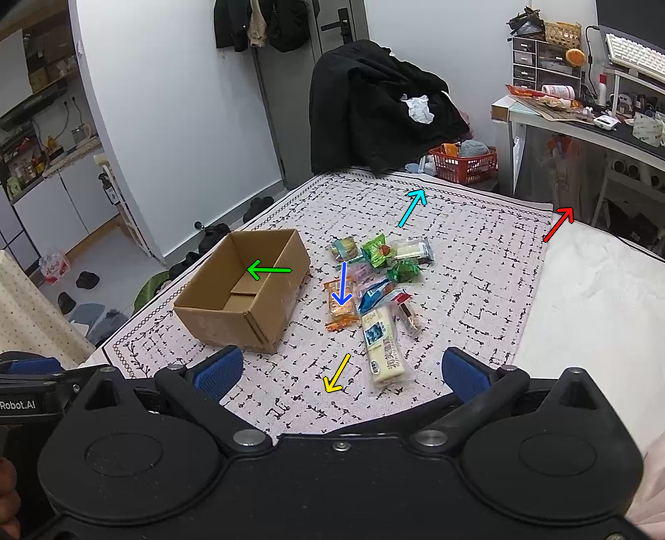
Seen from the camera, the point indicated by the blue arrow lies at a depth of 45 cm.
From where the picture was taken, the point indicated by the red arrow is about 74 cm away.
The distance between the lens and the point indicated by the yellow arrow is 37 cm.
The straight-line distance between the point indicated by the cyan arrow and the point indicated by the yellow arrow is 52 cm.
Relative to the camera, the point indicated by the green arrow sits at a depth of 59 cm.
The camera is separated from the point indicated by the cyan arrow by 70 cm.
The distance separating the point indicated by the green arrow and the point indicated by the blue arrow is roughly 23 cm.
